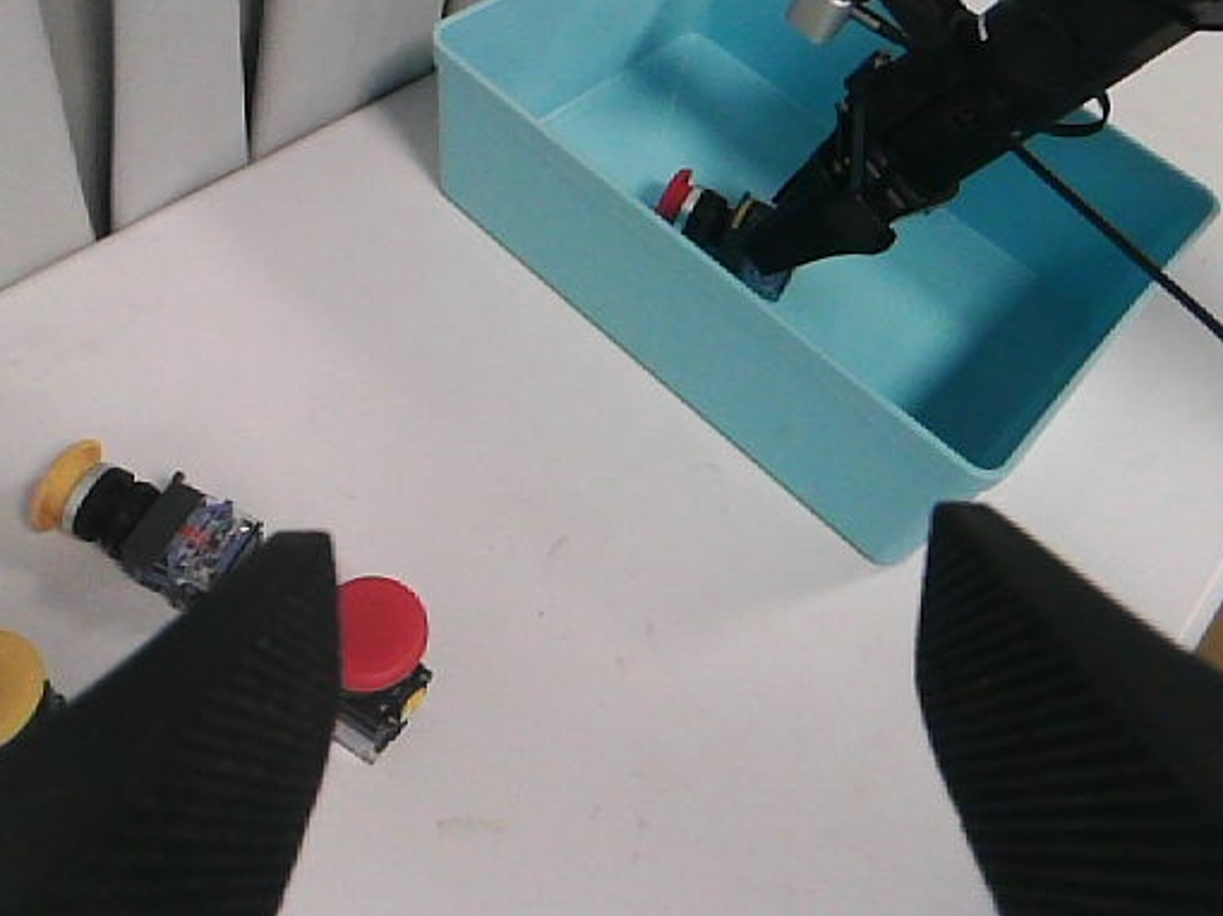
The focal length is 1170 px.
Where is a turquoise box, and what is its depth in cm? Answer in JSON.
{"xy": [878, 401], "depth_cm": 45.2}
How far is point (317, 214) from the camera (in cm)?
57.7
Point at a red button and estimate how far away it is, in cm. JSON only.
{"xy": [382, 617], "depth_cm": 38.9}
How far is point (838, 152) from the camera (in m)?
0.500
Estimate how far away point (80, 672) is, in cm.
42.7
